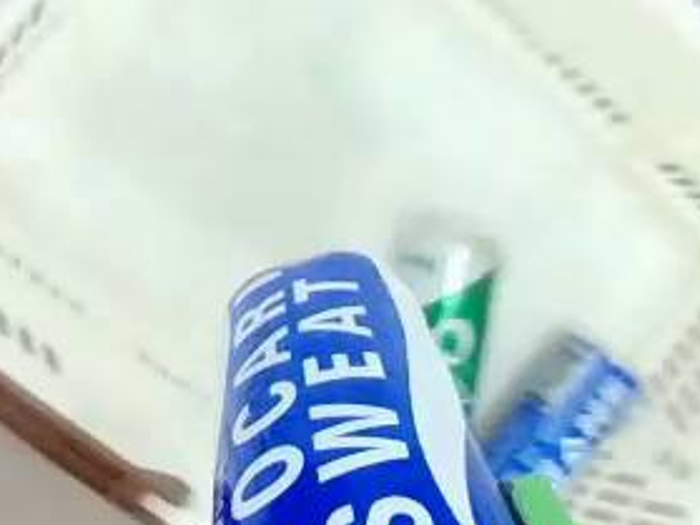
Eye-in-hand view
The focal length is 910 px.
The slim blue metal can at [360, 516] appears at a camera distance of 12.8 centimetres.
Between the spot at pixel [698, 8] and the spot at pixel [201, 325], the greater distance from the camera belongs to the spot at pixel [201, 325].
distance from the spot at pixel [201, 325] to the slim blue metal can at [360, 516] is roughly 35.9 centimetres
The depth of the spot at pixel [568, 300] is 53.3 centimetres.
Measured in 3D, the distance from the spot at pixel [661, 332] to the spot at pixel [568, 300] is 6.3 centimetres.
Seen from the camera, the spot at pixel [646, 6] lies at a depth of 32.8 centimetres.
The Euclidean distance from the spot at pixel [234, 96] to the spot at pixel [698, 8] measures 23.9 centimetres.
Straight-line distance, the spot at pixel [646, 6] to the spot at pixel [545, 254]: 21.6 centimetres.
